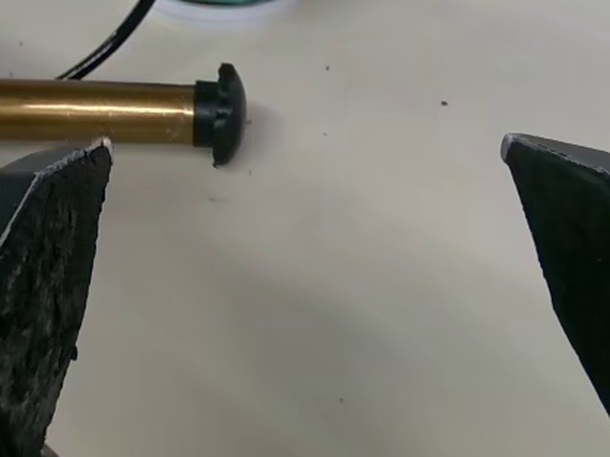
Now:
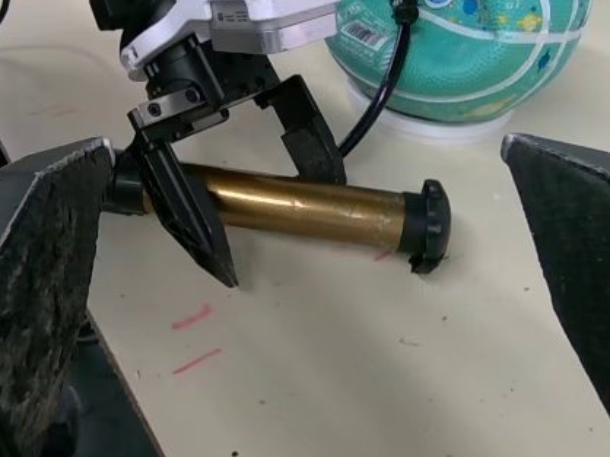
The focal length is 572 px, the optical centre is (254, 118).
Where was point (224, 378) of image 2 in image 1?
hidden
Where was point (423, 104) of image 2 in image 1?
out of view
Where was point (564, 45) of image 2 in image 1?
out of view
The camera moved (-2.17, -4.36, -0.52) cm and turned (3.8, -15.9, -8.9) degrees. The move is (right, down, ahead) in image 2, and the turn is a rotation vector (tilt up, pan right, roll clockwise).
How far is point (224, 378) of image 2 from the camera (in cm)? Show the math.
In image 1: hidden, so can't triangulate
Depth ≈ 23.2 cm
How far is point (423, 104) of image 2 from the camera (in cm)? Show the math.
In image 1: out of view, so can't triangulate
Depth ≈ 33.1 cm
